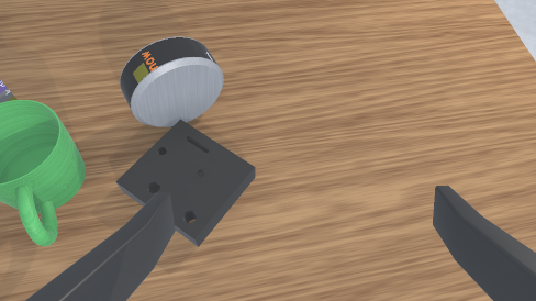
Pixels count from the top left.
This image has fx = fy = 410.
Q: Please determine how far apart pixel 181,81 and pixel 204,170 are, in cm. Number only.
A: 7.8
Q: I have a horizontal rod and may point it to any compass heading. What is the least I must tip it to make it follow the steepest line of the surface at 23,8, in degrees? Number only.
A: 0
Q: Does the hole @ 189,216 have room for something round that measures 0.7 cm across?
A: Yep.
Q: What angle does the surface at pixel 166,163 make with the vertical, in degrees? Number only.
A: 90
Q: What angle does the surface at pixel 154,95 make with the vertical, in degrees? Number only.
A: 0
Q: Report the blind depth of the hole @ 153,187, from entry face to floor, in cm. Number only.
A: 0.5
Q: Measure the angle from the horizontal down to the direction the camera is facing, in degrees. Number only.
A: 61
